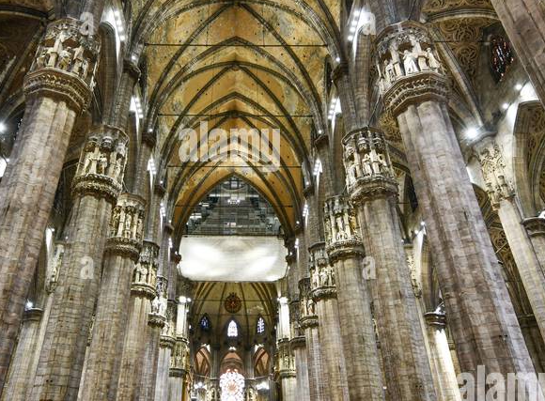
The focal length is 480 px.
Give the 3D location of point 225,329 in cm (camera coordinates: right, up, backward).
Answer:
(-456, -1169, -4415)

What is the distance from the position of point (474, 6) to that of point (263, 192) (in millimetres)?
19125

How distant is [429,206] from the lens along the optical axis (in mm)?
10025

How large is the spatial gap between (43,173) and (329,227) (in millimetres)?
10729

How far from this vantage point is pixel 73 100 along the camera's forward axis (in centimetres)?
1017

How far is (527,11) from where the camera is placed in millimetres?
6803

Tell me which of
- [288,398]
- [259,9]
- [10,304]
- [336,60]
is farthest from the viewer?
[288,398]

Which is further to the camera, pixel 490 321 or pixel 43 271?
pixel 43 271

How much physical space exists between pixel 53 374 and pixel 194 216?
24.7 m

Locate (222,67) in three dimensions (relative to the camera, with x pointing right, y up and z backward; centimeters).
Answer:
(-279, 699, -2497)

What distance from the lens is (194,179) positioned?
97.7ft

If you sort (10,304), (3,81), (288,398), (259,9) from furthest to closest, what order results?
(288,398) → (259,9) → (3,81) → (10,304)

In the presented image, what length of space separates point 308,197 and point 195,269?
7.84 metres

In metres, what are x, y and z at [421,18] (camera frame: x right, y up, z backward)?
(3.88, 4.90, -13.29)

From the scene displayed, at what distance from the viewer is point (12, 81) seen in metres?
14.9

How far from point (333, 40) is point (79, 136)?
33.6ft

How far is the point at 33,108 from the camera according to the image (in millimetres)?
9830

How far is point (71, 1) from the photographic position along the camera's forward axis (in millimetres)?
12369

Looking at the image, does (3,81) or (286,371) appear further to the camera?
(286,371)

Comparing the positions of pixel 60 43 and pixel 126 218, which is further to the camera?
pixel 126 218

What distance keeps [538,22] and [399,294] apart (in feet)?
24.6

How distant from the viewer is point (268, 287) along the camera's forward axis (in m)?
42.0

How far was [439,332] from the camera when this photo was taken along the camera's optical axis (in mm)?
20244
